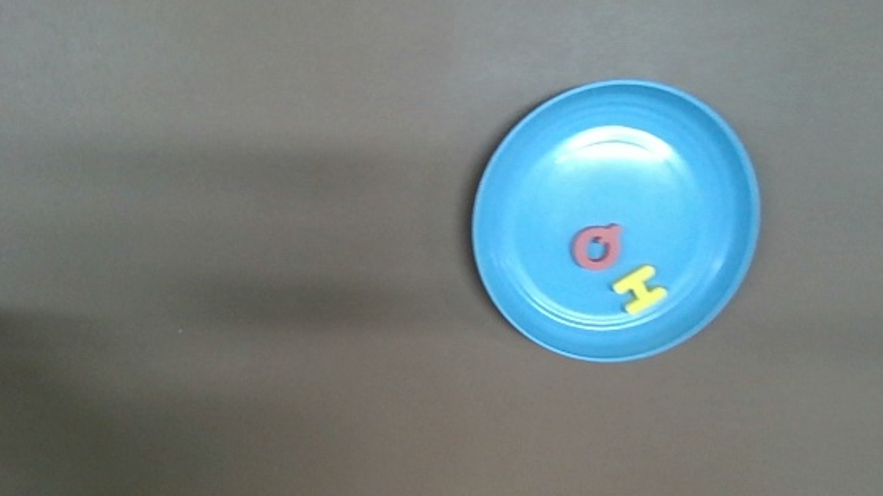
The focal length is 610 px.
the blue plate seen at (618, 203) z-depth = 43.3cm
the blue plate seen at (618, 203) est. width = 19.6cm
